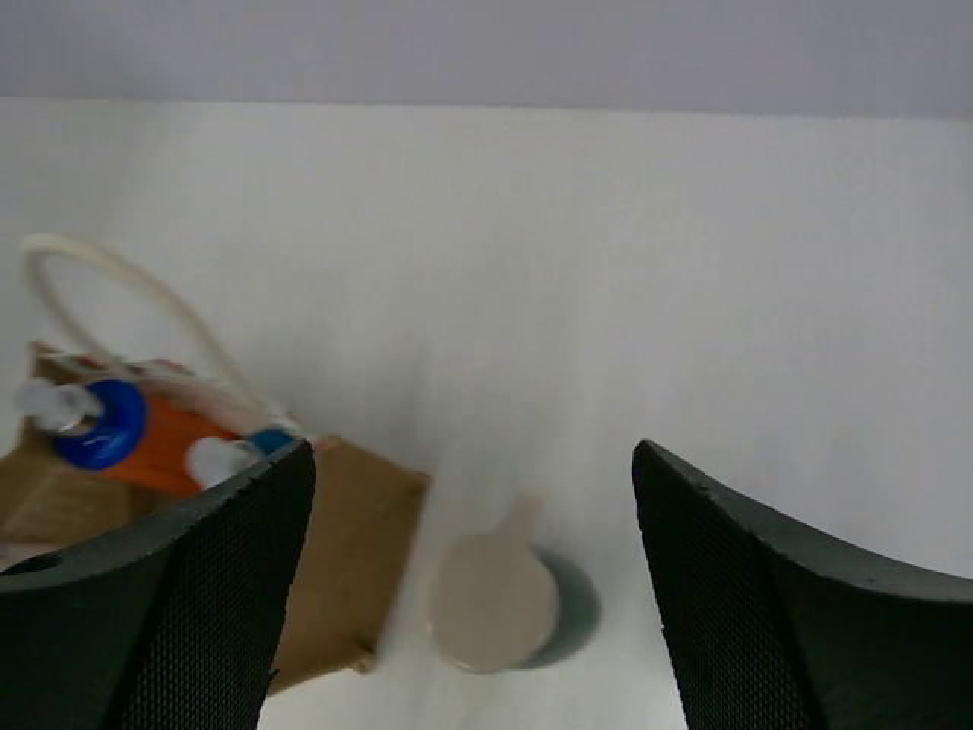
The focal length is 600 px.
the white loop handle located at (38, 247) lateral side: Left
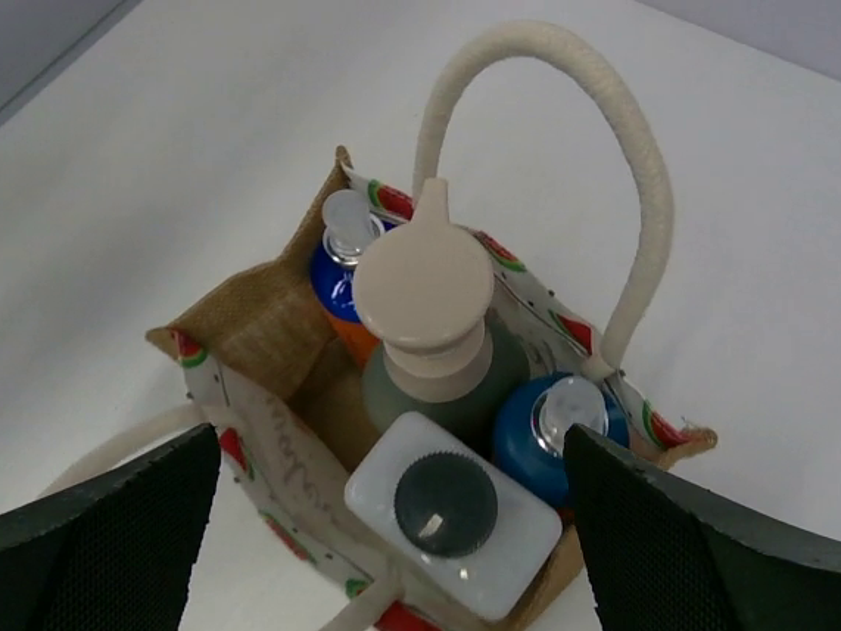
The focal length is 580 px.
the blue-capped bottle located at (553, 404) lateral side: Right
